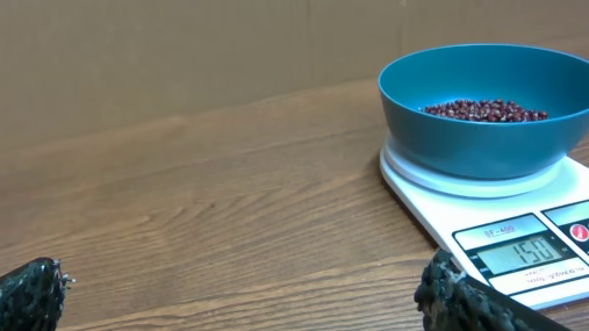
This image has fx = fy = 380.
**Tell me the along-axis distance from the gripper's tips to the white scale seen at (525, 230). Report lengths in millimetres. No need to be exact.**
152 millimetres

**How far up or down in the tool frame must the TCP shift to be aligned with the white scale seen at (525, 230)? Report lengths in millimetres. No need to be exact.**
down 105 millimetres

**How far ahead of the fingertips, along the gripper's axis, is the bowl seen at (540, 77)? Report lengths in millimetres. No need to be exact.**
269 millimetres

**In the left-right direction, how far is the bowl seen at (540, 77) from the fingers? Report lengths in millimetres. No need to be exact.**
right 272 millimetres

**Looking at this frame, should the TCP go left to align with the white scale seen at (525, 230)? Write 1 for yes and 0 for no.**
0

